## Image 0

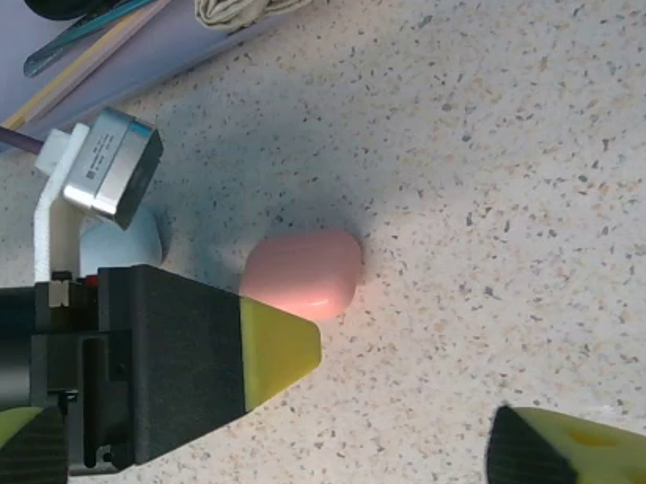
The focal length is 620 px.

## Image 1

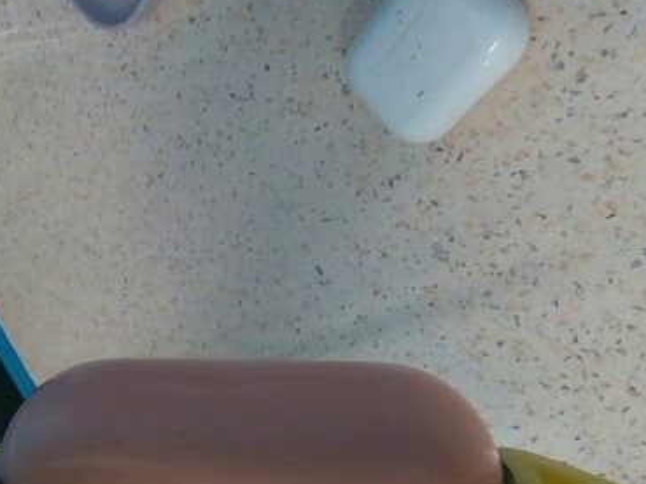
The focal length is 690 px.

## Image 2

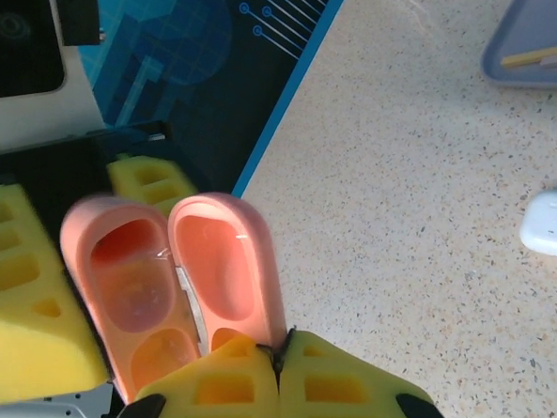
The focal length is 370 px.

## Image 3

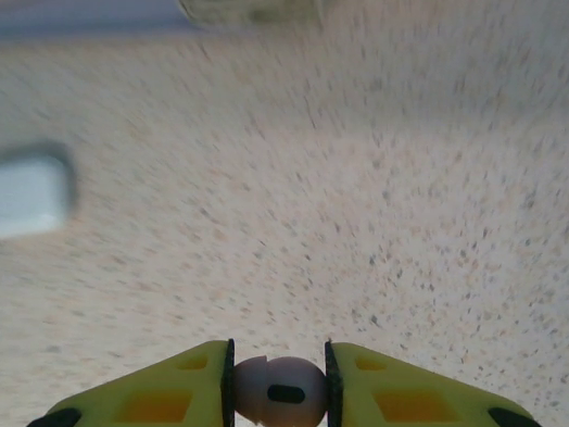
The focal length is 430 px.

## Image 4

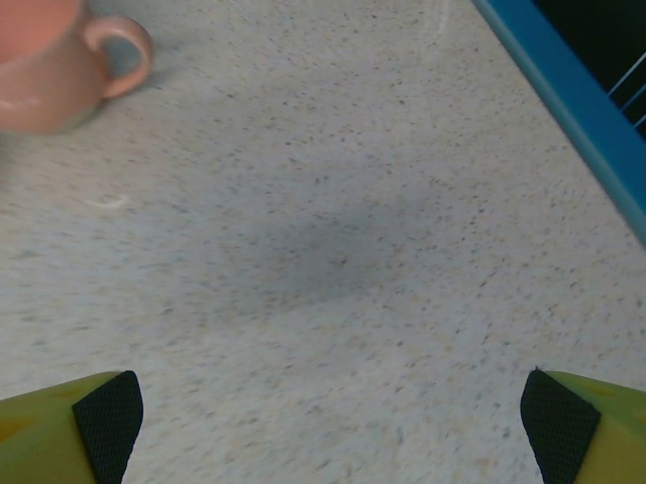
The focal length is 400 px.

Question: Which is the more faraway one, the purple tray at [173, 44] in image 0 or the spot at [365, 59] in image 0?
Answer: The purple tray at [173, 44] in image 0

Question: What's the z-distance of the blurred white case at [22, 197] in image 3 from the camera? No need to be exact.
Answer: Roughly 9 inches

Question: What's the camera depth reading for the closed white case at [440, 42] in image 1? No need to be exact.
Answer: Roughly 8 inches

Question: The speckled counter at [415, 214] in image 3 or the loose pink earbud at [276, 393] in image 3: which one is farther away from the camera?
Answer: The speckled counter

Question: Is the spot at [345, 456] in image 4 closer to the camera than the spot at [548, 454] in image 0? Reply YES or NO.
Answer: NO

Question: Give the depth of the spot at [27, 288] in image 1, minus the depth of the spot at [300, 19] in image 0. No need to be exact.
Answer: 8 inches

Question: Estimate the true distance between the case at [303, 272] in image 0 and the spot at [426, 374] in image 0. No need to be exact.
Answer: Roughly 3 inches

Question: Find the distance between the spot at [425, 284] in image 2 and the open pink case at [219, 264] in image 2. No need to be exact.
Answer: Roughly 11 inches

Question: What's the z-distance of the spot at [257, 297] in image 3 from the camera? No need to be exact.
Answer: Roughly 9 inches

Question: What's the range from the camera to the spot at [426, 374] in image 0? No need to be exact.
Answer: Roughly 11 inches

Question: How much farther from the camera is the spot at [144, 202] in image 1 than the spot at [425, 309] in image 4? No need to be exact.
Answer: 5 inches

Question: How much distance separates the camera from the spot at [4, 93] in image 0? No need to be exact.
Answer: Roughly 17 inches

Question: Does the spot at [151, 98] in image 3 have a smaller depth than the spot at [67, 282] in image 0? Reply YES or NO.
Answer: NO

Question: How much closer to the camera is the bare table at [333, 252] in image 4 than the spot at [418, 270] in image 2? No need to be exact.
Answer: 3 inches

